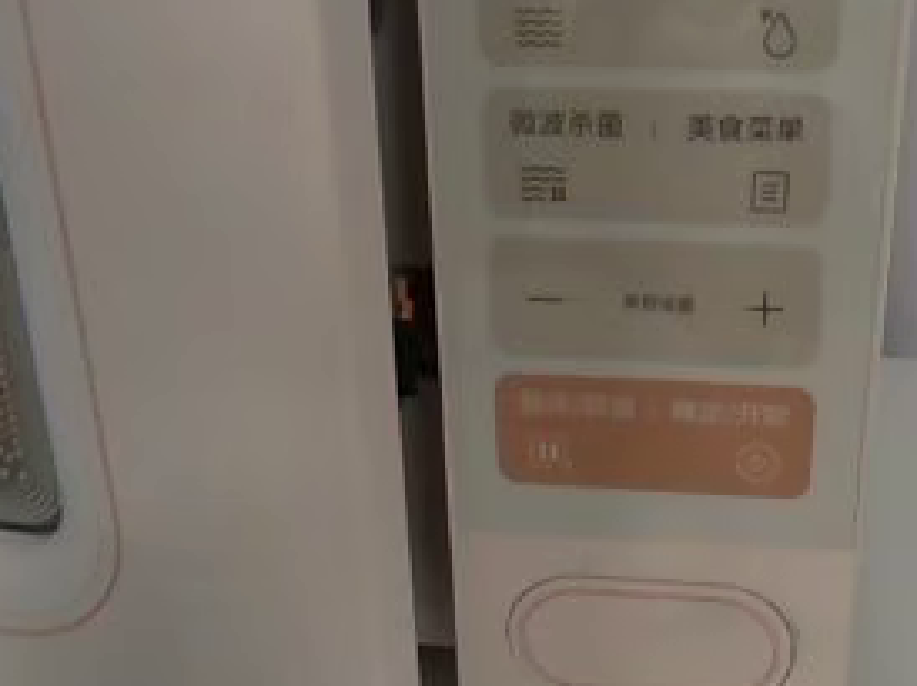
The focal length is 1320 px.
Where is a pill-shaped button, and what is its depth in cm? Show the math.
Position in the image: (654, 644)
Opposite edges: (509, 630), (793, 648)
Size in the image = √((793 − 509)² + (648 − 630)²) = 285 px
Real size ≈ 5.7 cm
Distance from the camera = focal length × real size ÷ size in the image = 1320 × 5.7 ÷ 285 = 26.4 cm
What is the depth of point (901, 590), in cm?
35.3
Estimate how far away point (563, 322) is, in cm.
23.6
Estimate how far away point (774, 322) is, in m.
0.231
